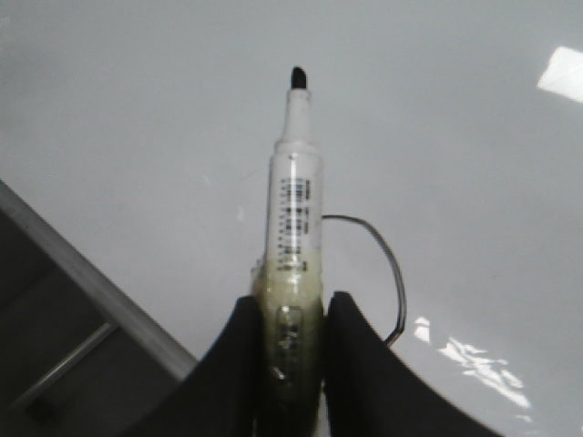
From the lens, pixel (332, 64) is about 0.273 meters away.
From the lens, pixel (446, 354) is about 0.237 meters away.
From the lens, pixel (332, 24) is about 0.274 meters away.
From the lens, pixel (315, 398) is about 0.102 meters away.
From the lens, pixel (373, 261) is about 0.255 meters away.
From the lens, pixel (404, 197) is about 0.251 meters away.
